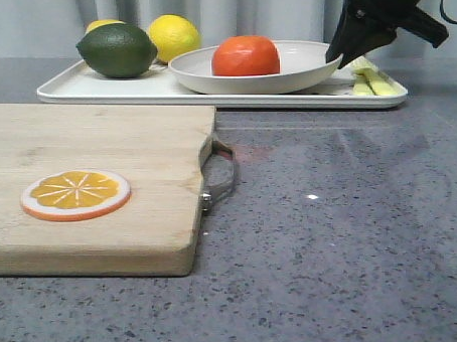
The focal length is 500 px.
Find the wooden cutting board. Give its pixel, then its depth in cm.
(46, 211), 24.8 cm
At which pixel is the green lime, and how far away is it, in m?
(108, 51), 0.572 m
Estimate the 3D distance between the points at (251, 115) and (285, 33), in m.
0.313
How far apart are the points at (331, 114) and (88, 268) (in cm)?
32.0
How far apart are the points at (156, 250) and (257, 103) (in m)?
0.284
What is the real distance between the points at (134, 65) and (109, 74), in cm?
3.2
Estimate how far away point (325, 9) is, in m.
0.775
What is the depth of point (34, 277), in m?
0.231
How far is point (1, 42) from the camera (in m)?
0.755
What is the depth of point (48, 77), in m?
0.762
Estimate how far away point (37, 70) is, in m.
0.756
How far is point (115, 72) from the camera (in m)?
0.583
